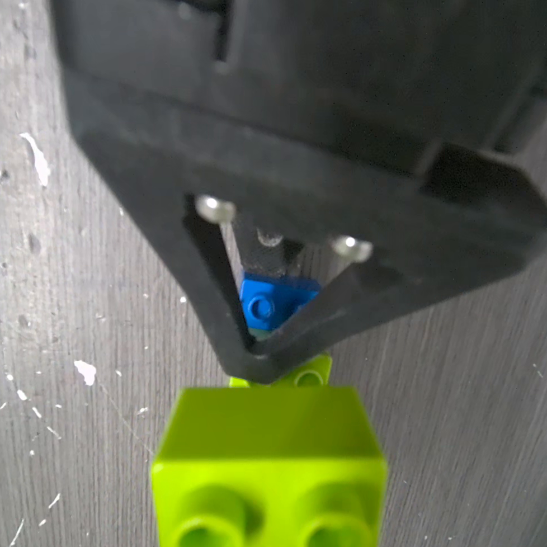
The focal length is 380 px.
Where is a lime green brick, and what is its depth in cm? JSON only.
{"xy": [269, 468], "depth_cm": 5.7}
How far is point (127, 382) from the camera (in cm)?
15.8
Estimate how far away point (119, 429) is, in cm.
16.5
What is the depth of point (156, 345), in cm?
15.4
